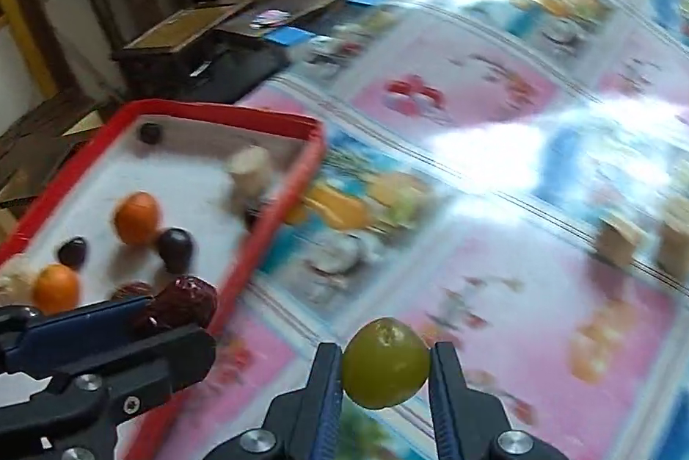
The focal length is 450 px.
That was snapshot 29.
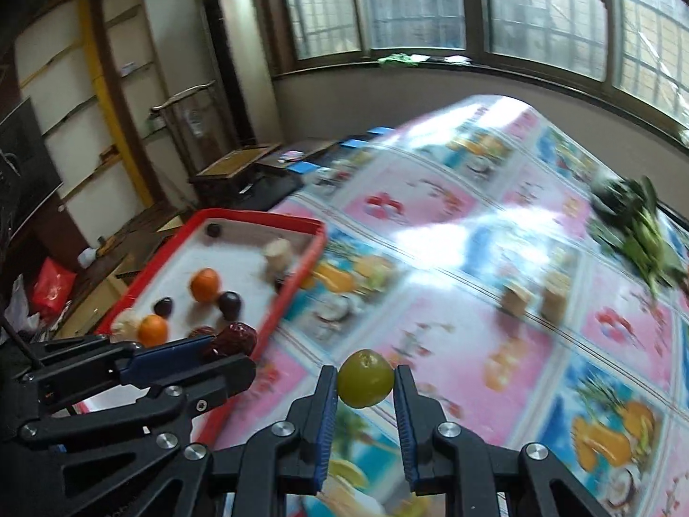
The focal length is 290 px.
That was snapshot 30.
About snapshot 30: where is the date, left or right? left
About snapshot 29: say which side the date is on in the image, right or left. left
